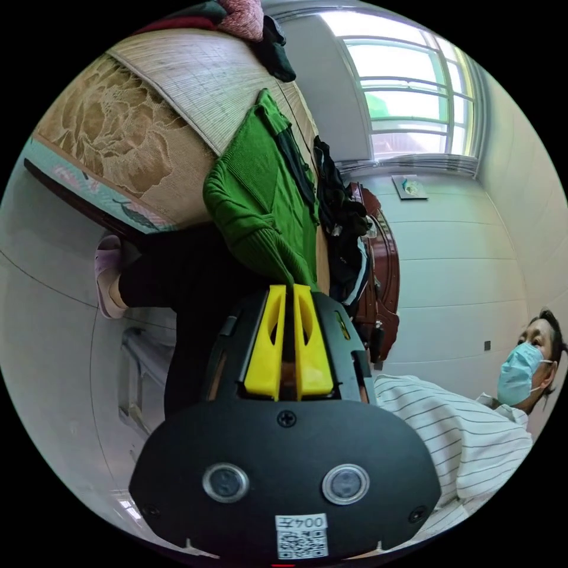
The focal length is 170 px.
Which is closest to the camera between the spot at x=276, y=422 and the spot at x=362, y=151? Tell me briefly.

Pretty sure it's the spot at x=276, y=422.

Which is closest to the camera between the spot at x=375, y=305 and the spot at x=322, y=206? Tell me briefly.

Pretty sure it's the spot at x=322, y=206.

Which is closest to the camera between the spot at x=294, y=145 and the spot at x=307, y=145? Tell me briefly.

Pretty sure it's the spot at x=294, y=145.

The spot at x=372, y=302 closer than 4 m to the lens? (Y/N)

Y

